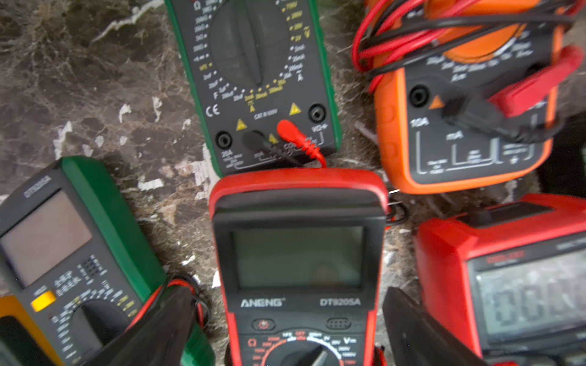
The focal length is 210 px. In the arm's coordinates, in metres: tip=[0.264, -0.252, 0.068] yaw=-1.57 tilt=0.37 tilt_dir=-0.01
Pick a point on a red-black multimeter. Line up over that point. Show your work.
Red-black multimeter: at (298, 221)
Going straight down, the gripper lands at: (286, 288)
Error right in the image ≈ 0.005 m
Error up in the image ≈ 0.035 m
Image right, in the arm's axes = (cos(yaw), sin(yaw)) = (cos(-1.57), sin(-1.57)) = (0.001, -1.000)
Image up, in the arm's axes = (-sin(yaw), cos(yaw)) = (1.000, 0.001)
Move = error right × image right + error up × image up = 0.005 × (0.001, -1.000) + 0.035 × (1.000, 0.001) = (0.035, -0.005) m
Target = tip + move = (0.264, -0.252) + (0.035, -0.005) = (0.299, -0.257) m
Length of the move = √(0.035² + (-0.005)²) = 0.035 m
Already lined up (within 0.02 m)? 0.035 ≥ 0.02, so no
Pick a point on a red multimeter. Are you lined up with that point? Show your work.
Red multimeter: at (501, 258)
Going straight down, the gripper lands at: (286, 288)
Error right in the image ≈ 0.102 m
Error up in the image ≈ 0.016 m
Image right, in the arm's axes = (cos(yaw), sin(yaw)) = (cos(-1.57), sin(-1.57)) = (0.001, -1.000)
Image up, in the arm's axes = (-sin(yaw), cos(yaw)) = (1.000, 0.001)
Move = error right × image right + error up × image up = 0.102 × (0.001, -1.000) + 0.016 × (1.000, 0.001) = (0.016, -0.102) m
Target = tip + move = (0.264, -0.252) + (0.016, -0.102) = (0.280, -0.354) m
Length of the move = √(0.016² + (-0.102)²) = 0.103 m
Lined up (within 0.02 m)? 0.103 ≥ 0.02, so no
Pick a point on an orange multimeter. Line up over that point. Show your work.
Orange multimeter: at (438, 155)
Going straight down, the gripper lands at: (286, 288)
Error right in the image ≈ 0.075 m
Error up in the image ≈ 0.062 m
Image right, in the arm's axes = (cos(yaw), sin(yaw)) = (cos(-1.57), sin(-1.57)) = (0.001, -1.000)
Image up, in the arm's axes = (-sin(yaw), cos(yaw)) = (1.000, 0.001)
Move = error right × image right + error up × image up = 0.075 × (0.001, -1.000) + 0.062 × (1.000, 0.001) = (0.062, -0.075) m
Target = tip + move = (0.264, -0.252) + (0.062, -0.075) = (0.326, -0.327) m
Length of the move = √(0.062² + (-0.075)²) = 0.097 m
Already lined up (within 0.02 m)? 0.097 ≥ 0.02, so no
